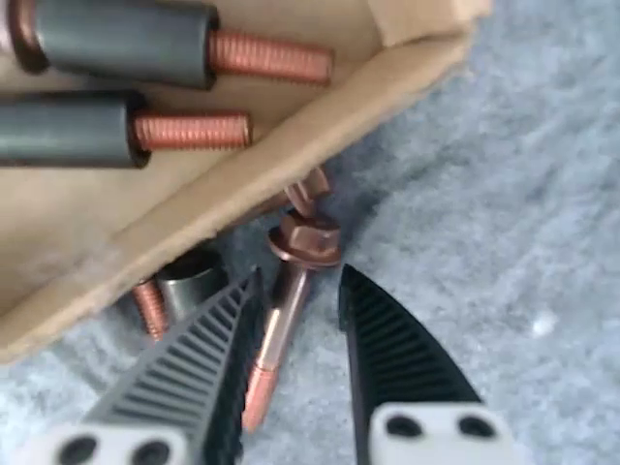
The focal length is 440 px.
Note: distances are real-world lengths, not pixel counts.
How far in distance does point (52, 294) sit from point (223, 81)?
80 millimetres

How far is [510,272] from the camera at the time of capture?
0.449 feet

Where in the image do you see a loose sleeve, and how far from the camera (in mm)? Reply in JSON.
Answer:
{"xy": [189, 279], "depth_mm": 123}

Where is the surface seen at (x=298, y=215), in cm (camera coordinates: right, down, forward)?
(-0.3, -0.6, 12.5)

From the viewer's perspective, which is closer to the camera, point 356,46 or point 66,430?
point 66,430

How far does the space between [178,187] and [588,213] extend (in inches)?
4.80

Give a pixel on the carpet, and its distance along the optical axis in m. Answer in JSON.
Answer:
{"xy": [504, 193], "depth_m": 0.128}

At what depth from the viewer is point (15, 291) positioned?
0.472 feet

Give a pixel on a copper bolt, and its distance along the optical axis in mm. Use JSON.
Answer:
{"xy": [279, 325], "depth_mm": 127}

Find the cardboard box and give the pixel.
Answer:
(292,145)

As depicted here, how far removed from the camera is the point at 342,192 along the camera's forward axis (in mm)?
130

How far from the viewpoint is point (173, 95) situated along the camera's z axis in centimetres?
12.4

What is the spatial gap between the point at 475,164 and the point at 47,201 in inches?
5.03

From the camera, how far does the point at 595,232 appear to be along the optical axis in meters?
0.131

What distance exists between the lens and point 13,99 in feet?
0.361

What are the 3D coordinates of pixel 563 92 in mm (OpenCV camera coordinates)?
(68, -38, 117)

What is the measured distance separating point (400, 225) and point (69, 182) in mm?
101

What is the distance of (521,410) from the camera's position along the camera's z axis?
15.6 cm

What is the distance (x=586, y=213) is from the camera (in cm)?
12.9

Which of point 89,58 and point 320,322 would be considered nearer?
point 89,58

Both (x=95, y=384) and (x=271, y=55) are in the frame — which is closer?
(x=271, y=55)
